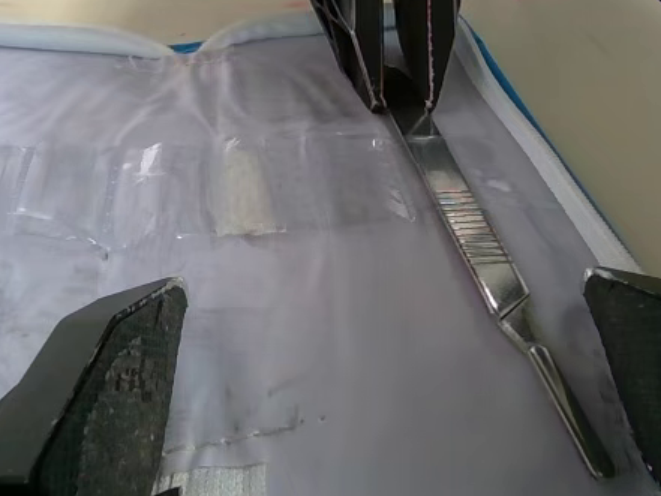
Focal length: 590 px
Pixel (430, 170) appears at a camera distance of 130 mm.
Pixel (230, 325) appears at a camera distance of 105 mm.
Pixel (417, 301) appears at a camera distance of 107 mm.
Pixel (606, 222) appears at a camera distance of 115 mm.
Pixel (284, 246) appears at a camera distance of 117 mm.
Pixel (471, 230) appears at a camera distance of 118 mm.
